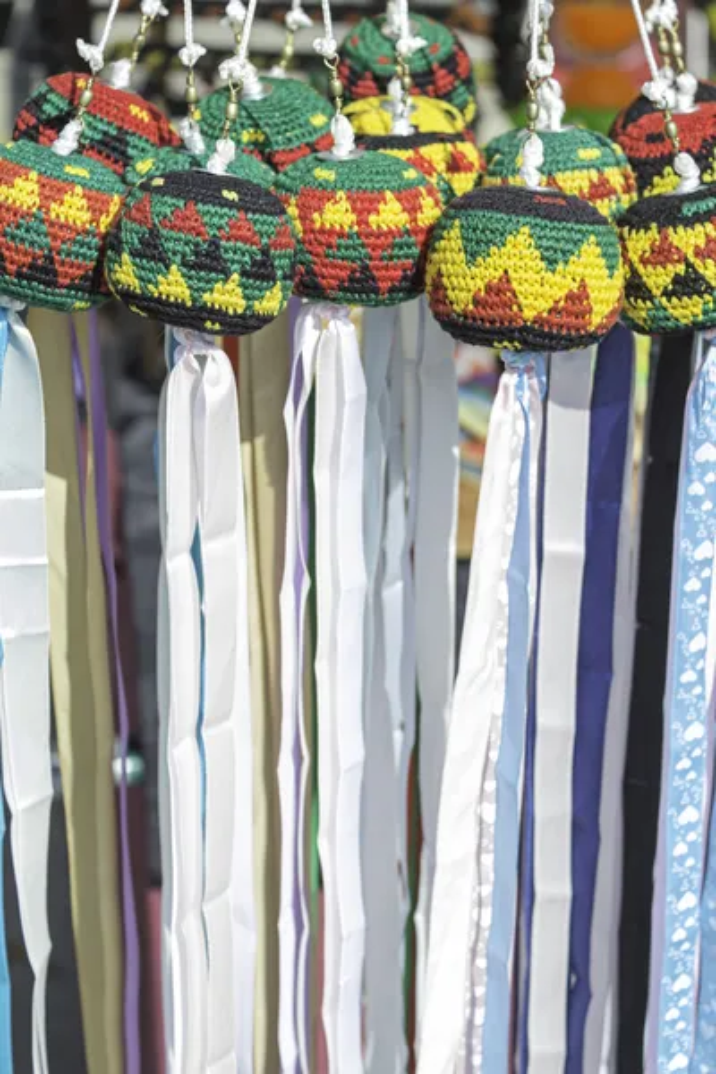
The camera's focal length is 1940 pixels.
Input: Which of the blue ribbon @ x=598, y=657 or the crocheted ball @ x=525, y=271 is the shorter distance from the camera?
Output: crocheted ball
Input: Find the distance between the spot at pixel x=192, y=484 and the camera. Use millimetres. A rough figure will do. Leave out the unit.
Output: 636
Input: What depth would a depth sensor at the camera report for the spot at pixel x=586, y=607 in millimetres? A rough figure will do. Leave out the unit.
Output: 688
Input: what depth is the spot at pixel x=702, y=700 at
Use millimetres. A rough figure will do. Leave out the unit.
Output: 656
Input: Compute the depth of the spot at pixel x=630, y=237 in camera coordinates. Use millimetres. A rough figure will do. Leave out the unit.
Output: 610
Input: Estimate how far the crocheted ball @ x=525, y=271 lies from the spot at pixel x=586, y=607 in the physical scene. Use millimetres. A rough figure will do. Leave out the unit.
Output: 150
